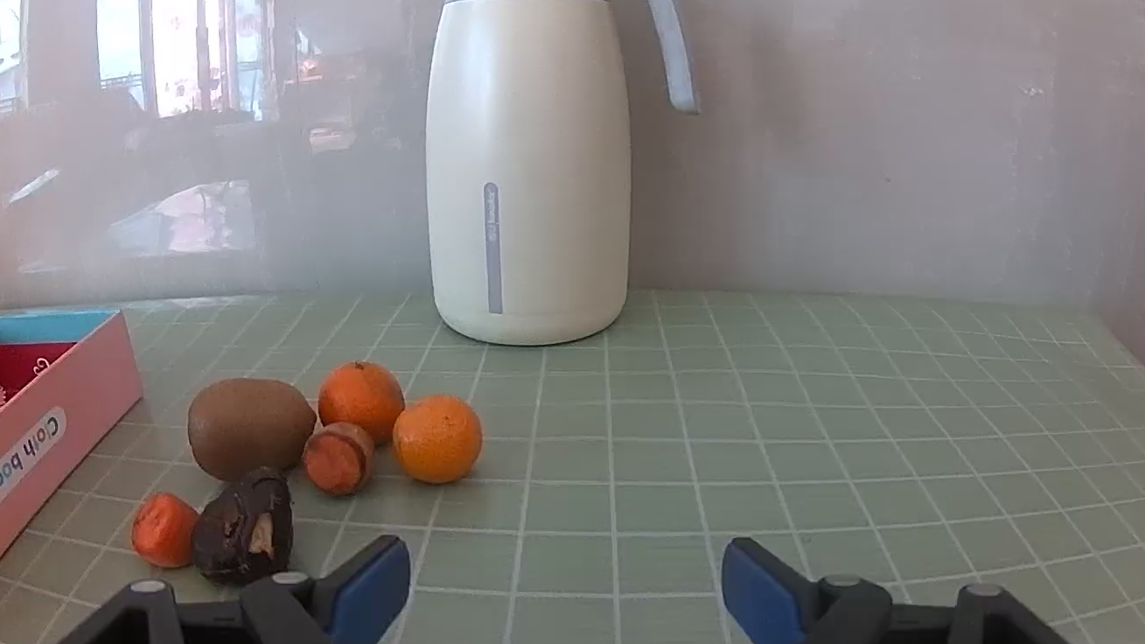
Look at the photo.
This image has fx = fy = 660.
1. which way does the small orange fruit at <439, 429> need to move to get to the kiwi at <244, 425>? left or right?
left
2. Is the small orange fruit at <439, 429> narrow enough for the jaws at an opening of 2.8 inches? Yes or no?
yes
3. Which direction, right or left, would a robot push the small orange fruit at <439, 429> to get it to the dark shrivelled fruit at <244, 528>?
left
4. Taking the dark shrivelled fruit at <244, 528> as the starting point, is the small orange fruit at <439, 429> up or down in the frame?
up
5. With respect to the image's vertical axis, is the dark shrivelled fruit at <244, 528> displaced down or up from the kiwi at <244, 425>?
down
